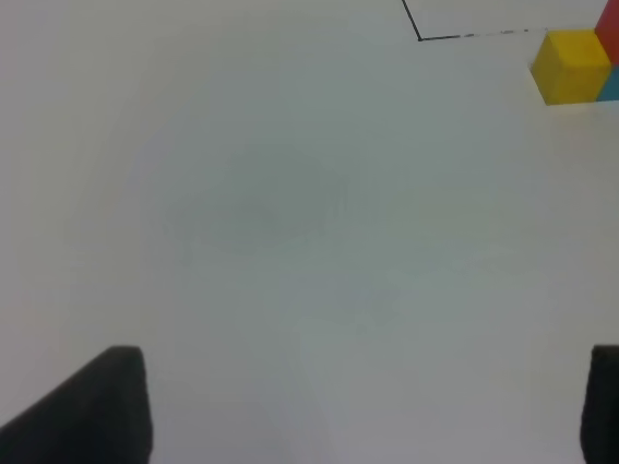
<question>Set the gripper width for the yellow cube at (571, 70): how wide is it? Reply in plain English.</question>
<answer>The yellow cube at (571, 70) measures 5.8 cm across.</answer>
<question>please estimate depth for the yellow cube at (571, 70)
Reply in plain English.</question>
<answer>The range from the camera to the yellow cube at (571, 70) is 48.1 cm.</answer>
